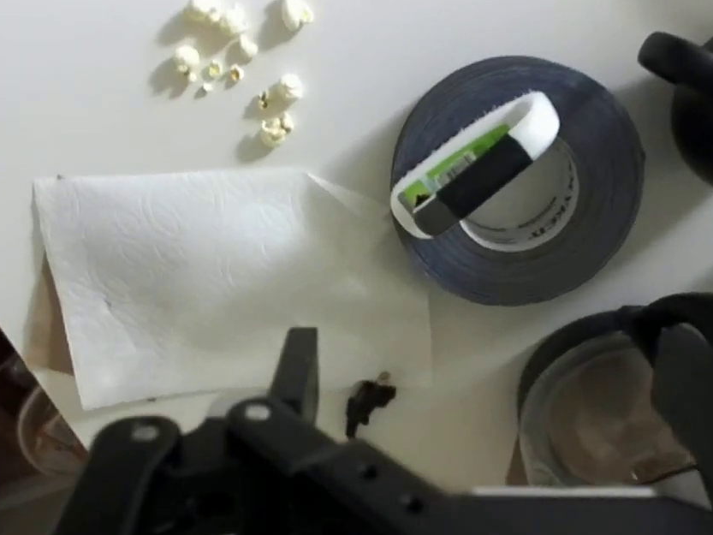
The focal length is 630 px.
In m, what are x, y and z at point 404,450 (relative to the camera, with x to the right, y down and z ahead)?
(0.040, 0.152, 0.516)

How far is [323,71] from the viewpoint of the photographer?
16.18 inches

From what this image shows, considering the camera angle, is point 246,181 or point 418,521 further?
point 246,181

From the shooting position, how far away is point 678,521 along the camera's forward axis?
89mm

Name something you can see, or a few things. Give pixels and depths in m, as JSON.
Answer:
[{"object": "popcorn", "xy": [248, 49], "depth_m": 0.406}, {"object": "brush", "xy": [472, 169], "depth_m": 0.320}, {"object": "tape roll", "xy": [601, 195], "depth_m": 0.384}]

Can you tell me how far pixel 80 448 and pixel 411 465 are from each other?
0.607 meters

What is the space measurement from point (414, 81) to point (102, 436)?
347mm

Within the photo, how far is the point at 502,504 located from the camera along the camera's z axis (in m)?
0.094

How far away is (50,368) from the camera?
0.508m

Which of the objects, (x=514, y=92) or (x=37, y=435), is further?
(x=37, y=435)

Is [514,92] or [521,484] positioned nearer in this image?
[514,92]

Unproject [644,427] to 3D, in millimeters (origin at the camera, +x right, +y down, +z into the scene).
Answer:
(191, 106, 411)

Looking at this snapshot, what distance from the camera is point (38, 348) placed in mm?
502

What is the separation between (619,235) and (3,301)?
1.476 ft

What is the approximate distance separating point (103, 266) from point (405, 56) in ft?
0.863

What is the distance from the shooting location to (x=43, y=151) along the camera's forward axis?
1.457 ft

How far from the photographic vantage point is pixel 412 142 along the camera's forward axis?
0.378m

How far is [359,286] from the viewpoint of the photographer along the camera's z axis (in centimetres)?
45.8
